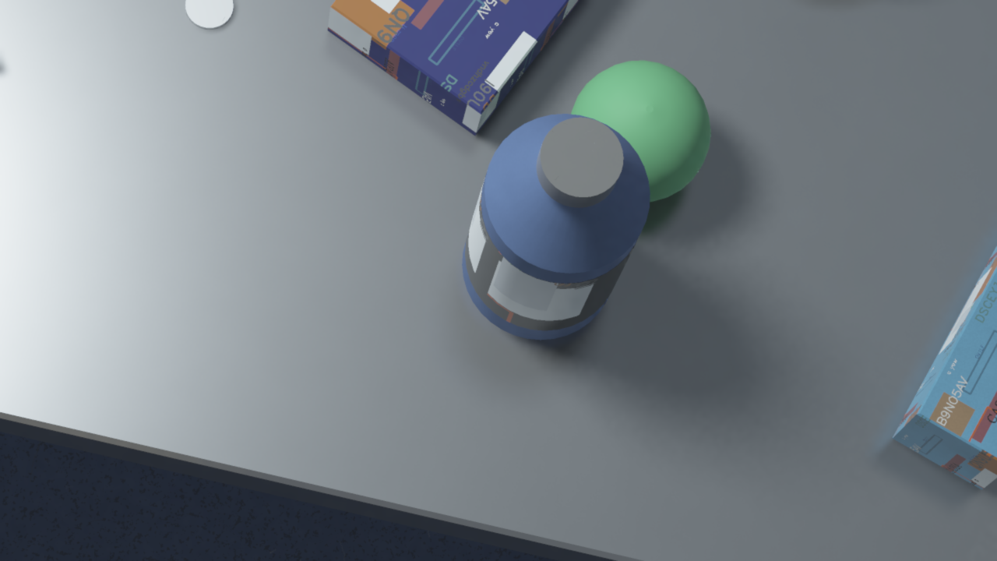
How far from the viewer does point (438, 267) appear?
1.220 metres

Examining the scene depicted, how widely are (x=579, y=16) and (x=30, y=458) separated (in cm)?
96.8

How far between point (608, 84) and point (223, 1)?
16.5cm

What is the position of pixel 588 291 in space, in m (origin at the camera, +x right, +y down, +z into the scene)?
(0.034, 0.004, 1.154)

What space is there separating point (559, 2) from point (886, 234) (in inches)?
6.46

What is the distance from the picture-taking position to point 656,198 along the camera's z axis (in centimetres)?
120.7

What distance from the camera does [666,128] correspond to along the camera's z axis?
1187mm

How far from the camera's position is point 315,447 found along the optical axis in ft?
3.923

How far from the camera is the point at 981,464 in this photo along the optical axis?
3.904ft

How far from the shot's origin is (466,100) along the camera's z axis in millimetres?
1210

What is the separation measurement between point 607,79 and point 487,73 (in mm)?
50

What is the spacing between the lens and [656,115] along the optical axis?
118.6 centimetres

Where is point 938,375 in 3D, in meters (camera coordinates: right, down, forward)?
(0.171, 0.037, 1.182)

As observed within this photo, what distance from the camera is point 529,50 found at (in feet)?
3.997
